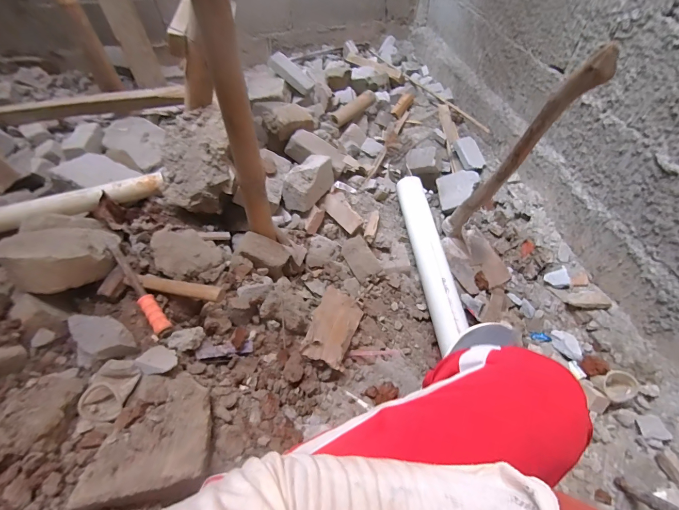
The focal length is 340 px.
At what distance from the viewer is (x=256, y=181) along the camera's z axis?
0.755m

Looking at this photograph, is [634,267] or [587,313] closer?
[634,267]

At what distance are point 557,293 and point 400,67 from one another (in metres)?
1.212

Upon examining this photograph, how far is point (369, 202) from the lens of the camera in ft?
3.741

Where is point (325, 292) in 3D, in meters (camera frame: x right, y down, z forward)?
(-0.035, 0.095, 0.863)

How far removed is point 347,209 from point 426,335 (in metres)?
0.440

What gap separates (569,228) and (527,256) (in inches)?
5.28

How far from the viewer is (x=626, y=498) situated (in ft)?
2.175

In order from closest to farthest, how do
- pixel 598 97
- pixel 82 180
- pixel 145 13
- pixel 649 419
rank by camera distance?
pixel 649 419, pixel 598 97, pixel 82 180, pixel 145 13

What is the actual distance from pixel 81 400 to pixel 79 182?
2.255ft

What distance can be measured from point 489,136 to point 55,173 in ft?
4.536

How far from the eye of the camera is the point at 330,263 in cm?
95.9

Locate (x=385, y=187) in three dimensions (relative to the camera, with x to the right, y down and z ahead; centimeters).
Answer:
(16.2, -23.8, 118.7)

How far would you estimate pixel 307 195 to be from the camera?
97.0cm

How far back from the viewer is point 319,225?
102.1 cm

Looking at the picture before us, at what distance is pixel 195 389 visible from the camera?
24.33 inches

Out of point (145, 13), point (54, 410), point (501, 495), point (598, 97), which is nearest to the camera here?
point (501, 495)

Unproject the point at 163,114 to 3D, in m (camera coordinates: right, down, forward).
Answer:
(-0.711, -0.567, 1.364)

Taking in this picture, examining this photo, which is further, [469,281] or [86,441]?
[469,281]

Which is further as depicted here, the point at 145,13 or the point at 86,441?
the point at 145,13

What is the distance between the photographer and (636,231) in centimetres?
78.8

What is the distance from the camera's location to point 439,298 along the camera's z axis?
91.9 centimetres

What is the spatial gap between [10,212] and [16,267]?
0.329 m
